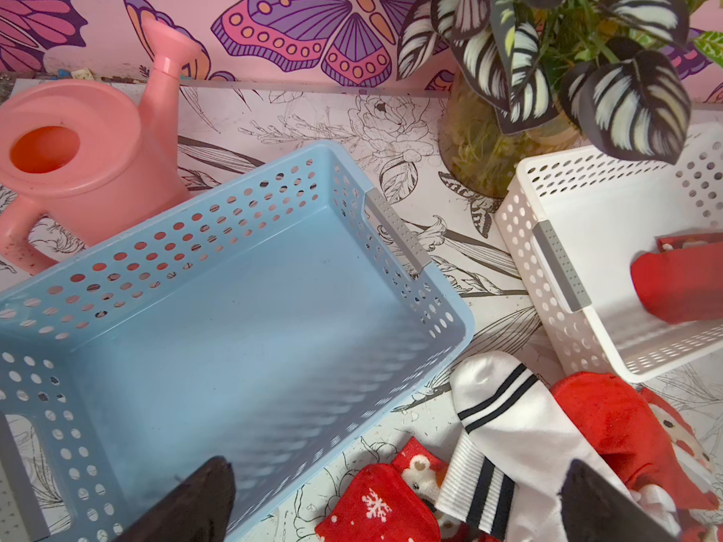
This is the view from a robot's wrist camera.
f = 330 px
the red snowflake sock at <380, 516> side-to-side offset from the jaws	Left 1.3 cm
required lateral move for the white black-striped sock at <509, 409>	Right
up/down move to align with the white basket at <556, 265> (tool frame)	Down 2.9 cm
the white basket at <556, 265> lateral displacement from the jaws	Right 14.1 cm
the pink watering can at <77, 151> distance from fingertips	30.4 cm
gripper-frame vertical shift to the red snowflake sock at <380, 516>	Down 17.4 cm
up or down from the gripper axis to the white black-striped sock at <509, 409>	Down
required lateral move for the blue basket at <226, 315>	Left
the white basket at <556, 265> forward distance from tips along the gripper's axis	21.0 cm
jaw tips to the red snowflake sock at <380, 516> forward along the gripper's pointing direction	9.2 cm
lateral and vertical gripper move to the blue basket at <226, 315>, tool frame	Left 16.1 cm and down 7.6 cm
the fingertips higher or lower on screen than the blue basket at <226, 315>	Lower
